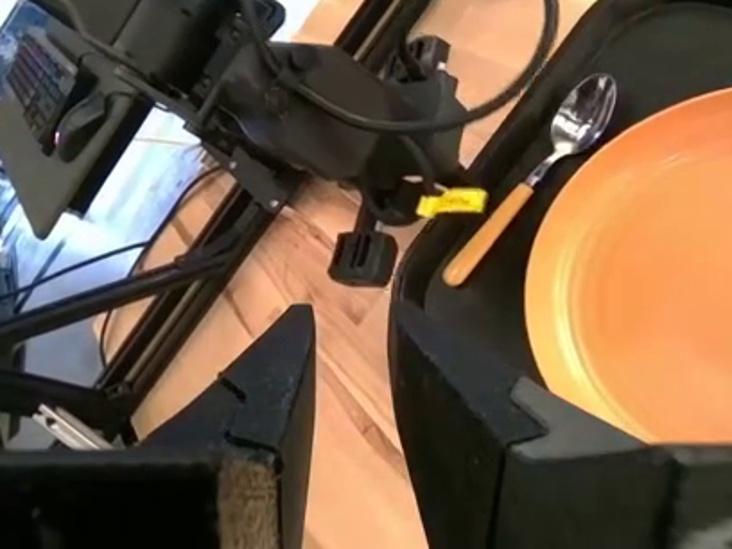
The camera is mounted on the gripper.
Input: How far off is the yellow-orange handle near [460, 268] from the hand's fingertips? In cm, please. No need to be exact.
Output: 37
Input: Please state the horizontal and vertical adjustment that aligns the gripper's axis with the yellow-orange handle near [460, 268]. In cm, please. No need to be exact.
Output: right by 11, then down by 14
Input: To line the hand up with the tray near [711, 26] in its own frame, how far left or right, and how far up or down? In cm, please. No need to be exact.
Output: right by 28, then up by 5
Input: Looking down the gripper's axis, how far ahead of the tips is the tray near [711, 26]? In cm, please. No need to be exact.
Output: 34
